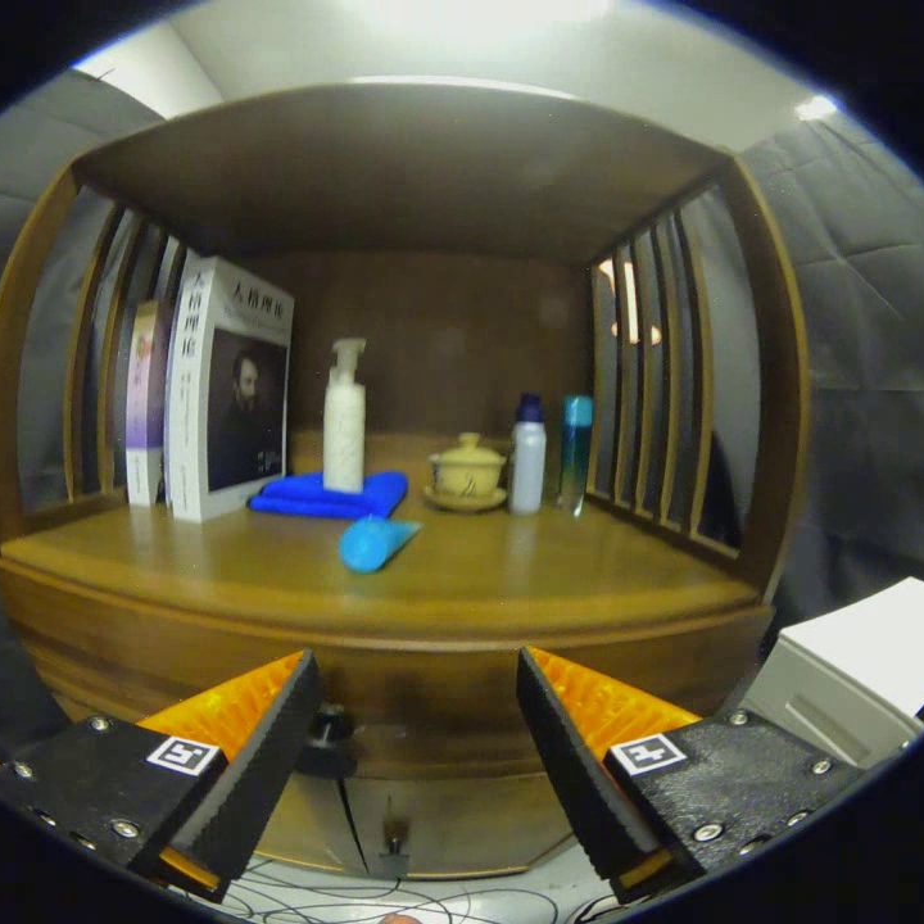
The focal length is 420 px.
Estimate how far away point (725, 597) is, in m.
0.198
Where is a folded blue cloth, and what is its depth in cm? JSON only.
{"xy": [329, 496], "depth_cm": 38.5}
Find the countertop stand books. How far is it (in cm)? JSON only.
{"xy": [220, 392], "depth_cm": 34.0}
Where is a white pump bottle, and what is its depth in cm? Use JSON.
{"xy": [345, 417], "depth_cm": 41.8}
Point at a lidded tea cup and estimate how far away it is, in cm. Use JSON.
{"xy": [467, 472], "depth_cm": 40.3}
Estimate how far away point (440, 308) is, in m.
0.500
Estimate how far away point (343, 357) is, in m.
0.416
